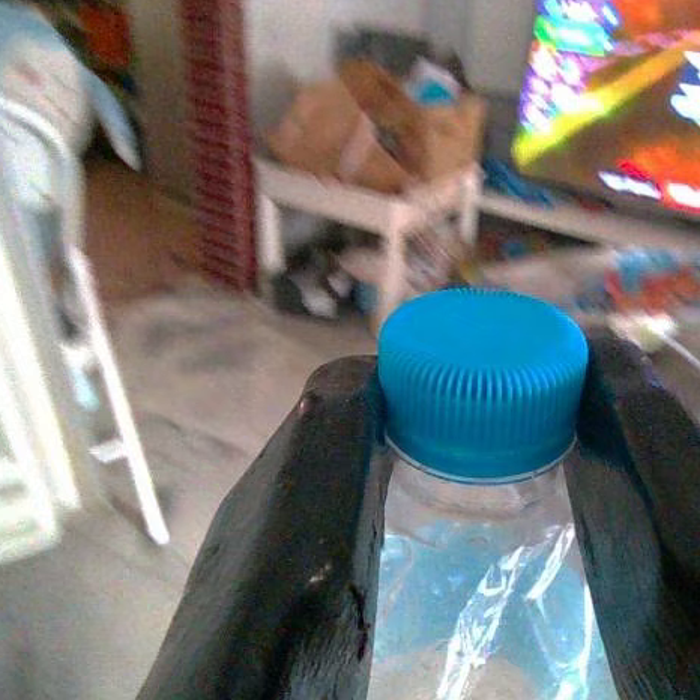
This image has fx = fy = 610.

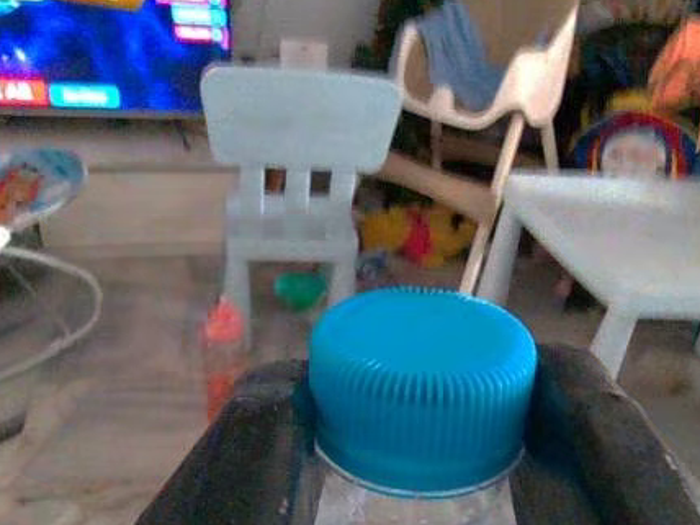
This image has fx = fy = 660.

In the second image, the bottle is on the left.
